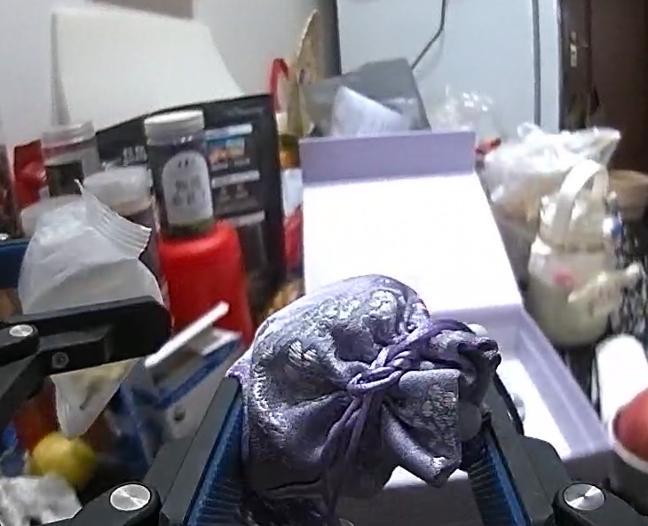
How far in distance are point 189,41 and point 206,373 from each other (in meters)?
0.558

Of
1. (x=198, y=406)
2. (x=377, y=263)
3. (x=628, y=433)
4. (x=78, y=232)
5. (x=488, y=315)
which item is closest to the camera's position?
(x=78, y=232)

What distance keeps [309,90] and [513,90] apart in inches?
20.51

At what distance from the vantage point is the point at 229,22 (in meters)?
0.908

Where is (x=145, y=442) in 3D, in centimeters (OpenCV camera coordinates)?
(-14.9, 14.8, 41.9)

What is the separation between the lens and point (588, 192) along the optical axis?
19.69 inches

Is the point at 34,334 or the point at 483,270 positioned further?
the point at 483,270

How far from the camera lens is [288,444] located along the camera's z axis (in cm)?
9.9

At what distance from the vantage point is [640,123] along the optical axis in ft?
10.989

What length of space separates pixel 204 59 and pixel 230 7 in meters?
0.169

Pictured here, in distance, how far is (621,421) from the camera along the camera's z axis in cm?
34.9

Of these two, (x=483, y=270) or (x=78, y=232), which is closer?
(x=78, y=232)

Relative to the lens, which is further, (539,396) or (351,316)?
(539,396)

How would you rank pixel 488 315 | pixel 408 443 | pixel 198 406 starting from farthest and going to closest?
pixel 488 315 > pixel 198 406 > pixel 408 443

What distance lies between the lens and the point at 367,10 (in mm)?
1141

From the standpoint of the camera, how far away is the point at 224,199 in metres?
0.609

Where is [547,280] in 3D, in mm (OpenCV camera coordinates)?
(226, 19, 523)

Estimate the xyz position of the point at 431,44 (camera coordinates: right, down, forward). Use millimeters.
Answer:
(234, -480, 1120)

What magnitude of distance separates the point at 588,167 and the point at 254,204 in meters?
0.364

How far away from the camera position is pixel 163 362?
0.434 m

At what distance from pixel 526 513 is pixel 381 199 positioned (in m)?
0.588

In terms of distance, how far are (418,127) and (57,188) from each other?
1.671 feet

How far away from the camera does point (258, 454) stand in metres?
0.104
